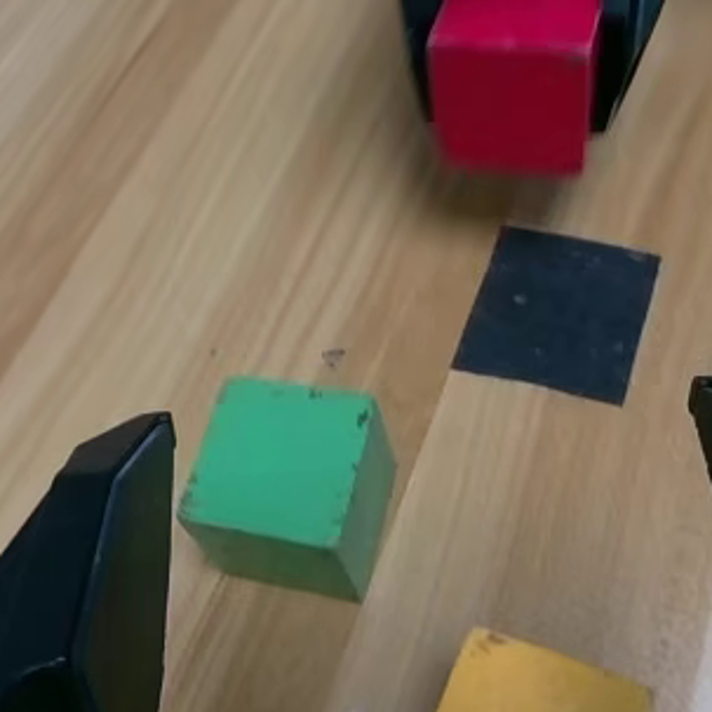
Query: the black square marker near 565,301, width
Measure in meters.
Result: About 0.047 meters
Query: Is the black square marker near 565,301 nearer the camera than the red block near 518,22, or is it the reverse?
Result: The red block
